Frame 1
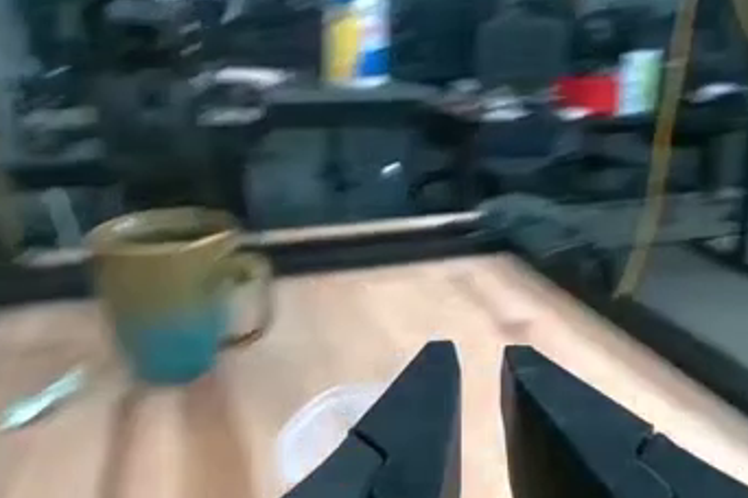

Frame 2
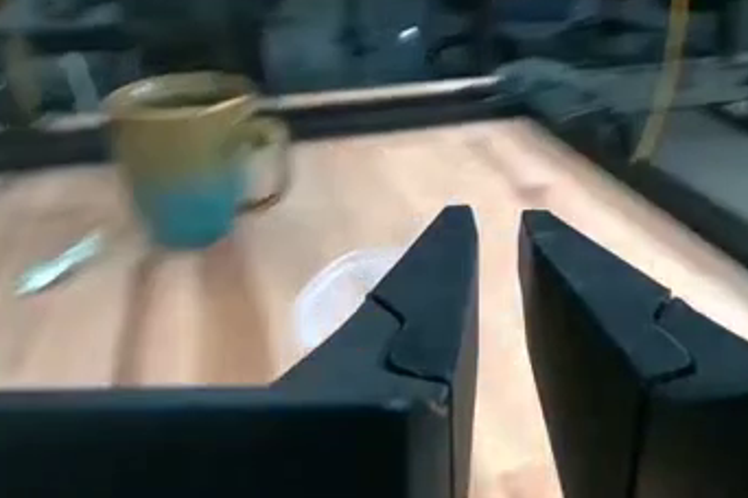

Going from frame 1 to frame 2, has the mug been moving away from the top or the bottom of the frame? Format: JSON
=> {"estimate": "the bottom"}
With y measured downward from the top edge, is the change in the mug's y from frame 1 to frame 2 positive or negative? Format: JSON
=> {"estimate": "negative"}
